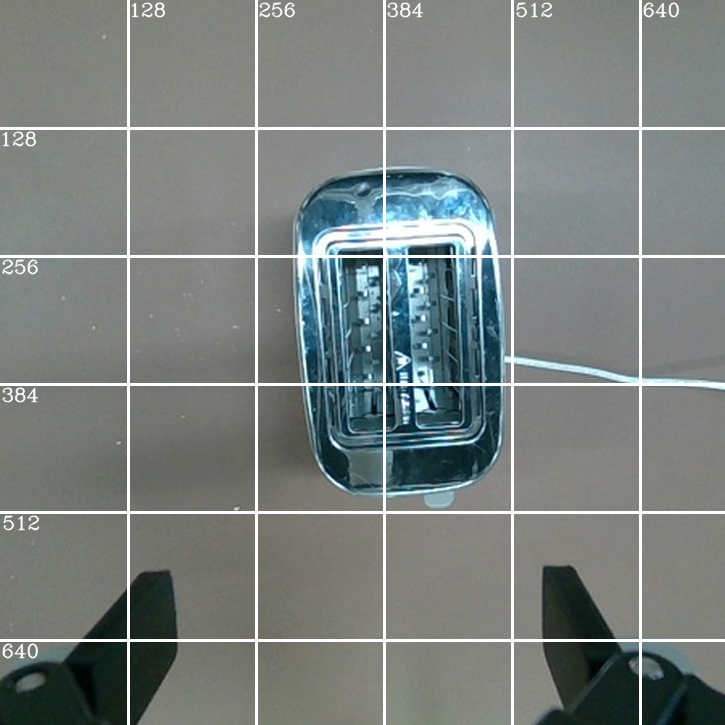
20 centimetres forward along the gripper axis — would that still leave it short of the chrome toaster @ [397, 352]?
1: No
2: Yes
2: Yes
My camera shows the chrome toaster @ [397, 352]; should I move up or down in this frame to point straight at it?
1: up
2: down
1: up
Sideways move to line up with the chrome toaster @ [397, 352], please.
1.2 centimetres right
